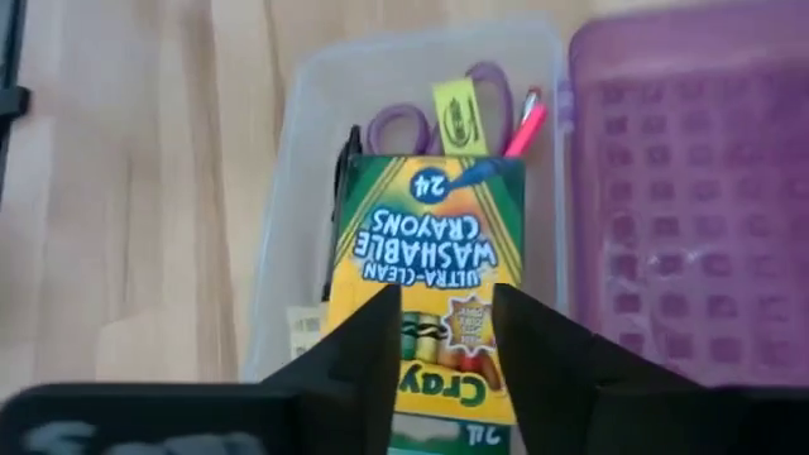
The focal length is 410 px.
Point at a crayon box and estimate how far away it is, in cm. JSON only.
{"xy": [427, 229], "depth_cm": 15.7}
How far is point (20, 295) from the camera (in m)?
0.267
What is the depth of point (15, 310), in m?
0.264
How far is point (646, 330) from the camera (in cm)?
16.6
